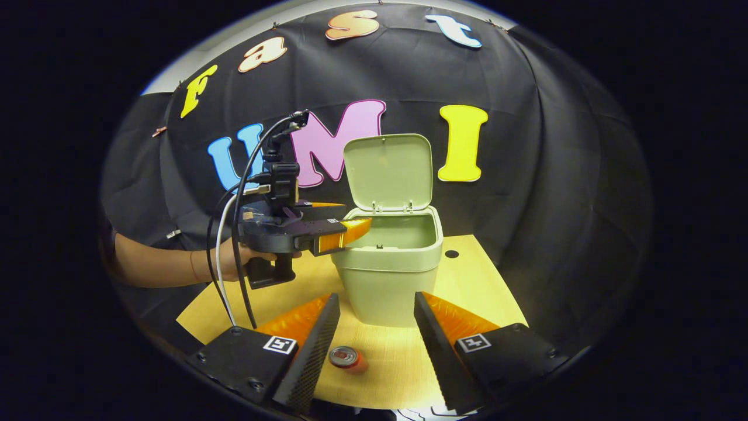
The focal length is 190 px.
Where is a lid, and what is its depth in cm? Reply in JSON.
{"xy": [388, 158], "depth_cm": 37.9}
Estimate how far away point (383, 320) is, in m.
0.367
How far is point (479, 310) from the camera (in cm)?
37.5
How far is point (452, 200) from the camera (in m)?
0.622
